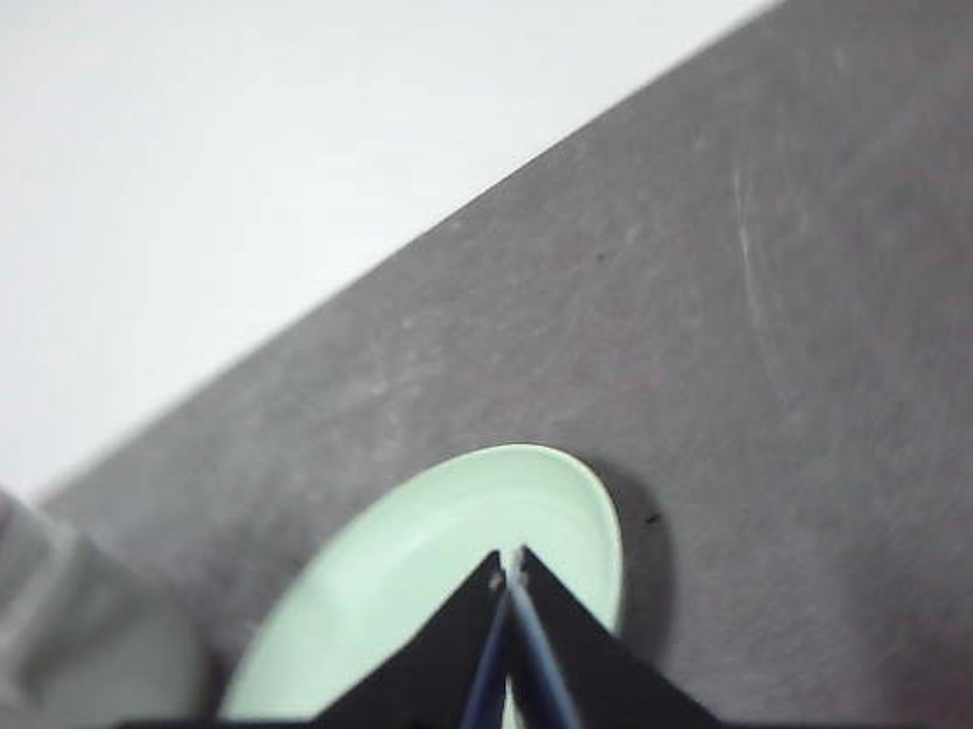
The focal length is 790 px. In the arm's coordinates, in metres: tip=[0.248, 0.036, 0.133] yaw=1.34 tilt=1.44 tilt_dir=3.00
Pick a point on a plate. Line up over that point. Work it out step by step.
Plate: at (445, 560)
Spot straight below the gripper: below the image
Gap right in the image ≈ -0.109 m
Gap up in the image ≈ 0.179 m
Image right, in the arm's axes = (cos(yaw), sin(yaw)) = (cos(1.34), sin(1.34)) = (0.229, 0.973)
Image up, in the arm's axes = (-sin(yaw), cos(yaw)) = (-0.973, 0.229)
Move = gap right · image right + gap up · image up = -0.109 · (0.229, 0.973) + 0.179 · (-0.973, 0.229) = (-0.199, -0.065) m
Goal = tip + move = (0.248, 0.036) + (-0.199, -0.065) = (0.049, -0.029) m
Distance to move = √((-0.199)² + (-0.065)²) = 0.209 m
Lined up to begin with (within 0.02 m)? 0.209 ≥ 0.02, so no
